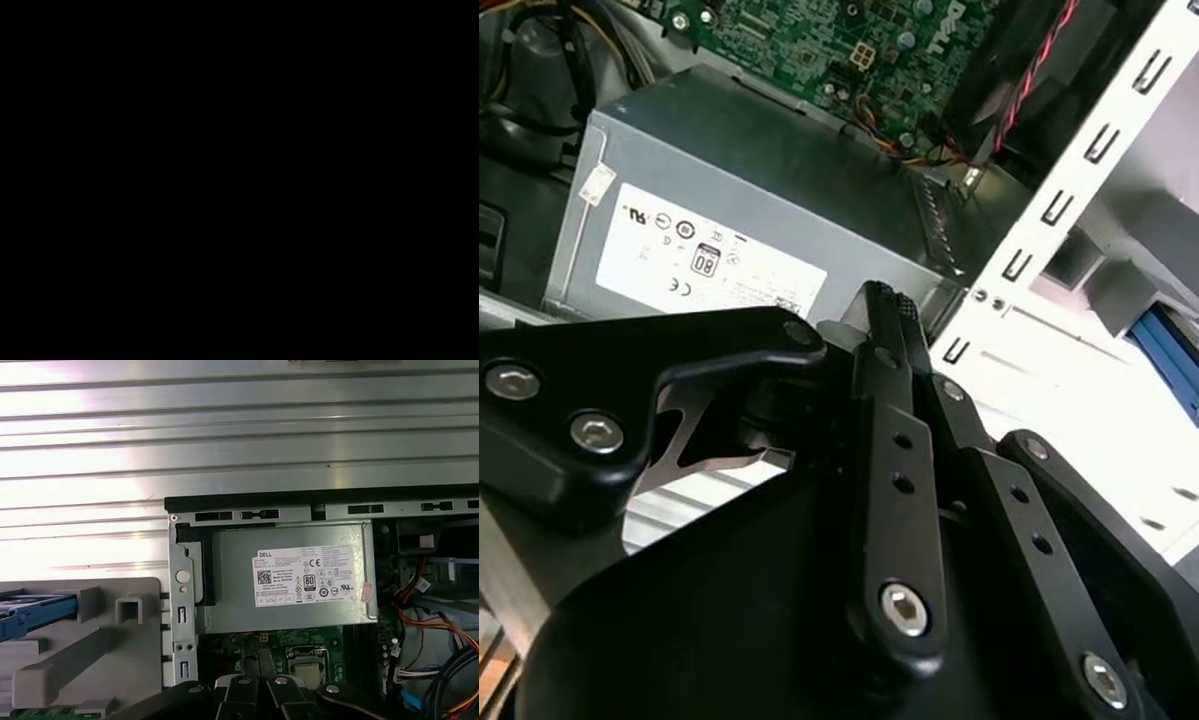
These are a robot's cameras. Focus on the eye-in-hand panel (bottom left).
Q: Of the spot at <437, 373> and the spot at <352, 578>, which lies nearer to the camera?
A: The spot at <352, 578>
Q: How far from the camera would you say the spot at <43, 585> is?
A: 14.6in
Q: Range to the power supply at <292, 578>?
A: 8.8in
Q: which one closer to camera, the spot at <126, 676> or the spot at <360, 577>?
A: The spot at <360, 577>
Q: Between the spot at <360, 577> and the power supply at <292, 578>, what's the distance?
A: 2.1in
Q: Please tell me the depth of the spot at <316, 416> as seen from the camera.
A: 15.4in
